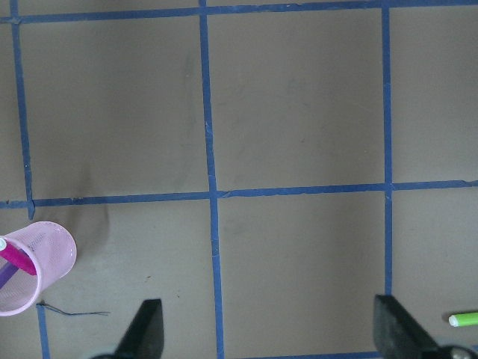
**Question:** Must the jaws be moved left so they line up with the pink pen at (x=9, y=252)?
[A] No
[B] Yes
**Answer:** B

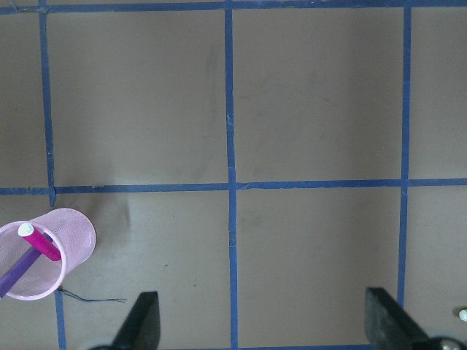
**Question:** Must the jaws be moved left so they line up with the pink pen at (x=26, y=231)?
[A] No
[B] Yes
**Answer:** B

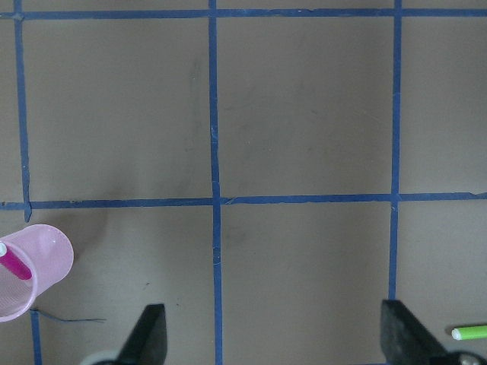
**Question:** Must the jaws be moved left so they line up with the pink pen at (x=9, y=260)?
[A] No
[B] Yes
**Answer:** B

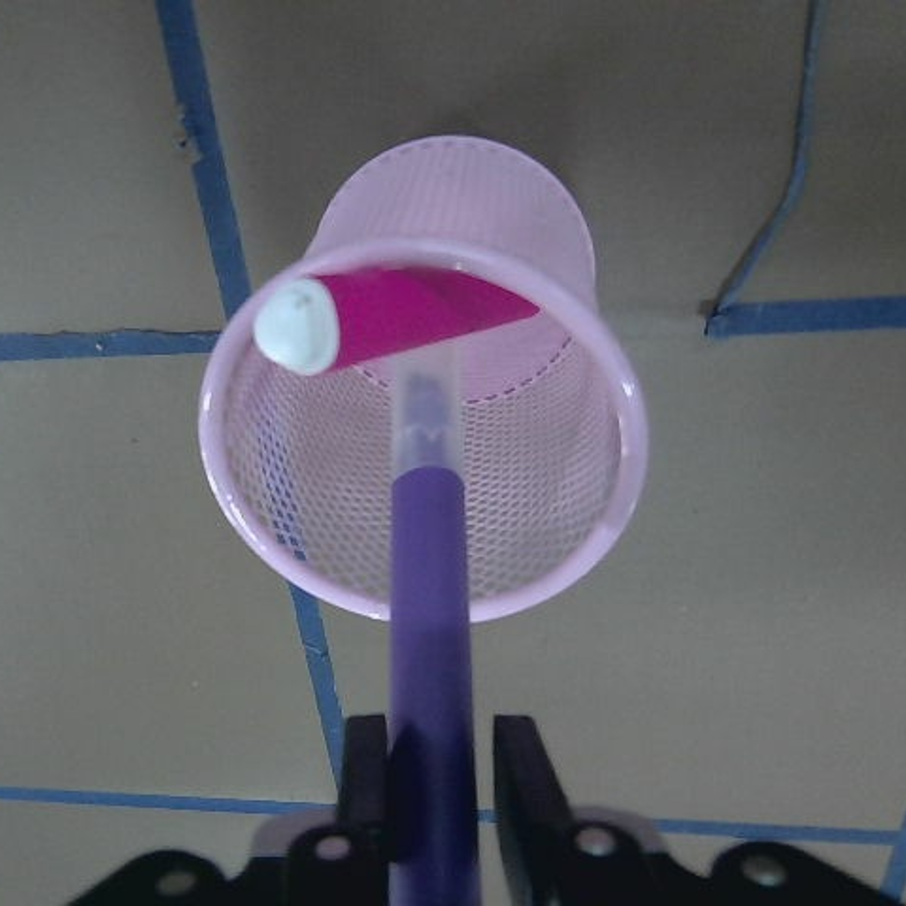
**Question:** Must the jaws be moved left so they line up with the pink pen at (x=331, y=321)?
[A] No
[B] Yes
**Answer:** B

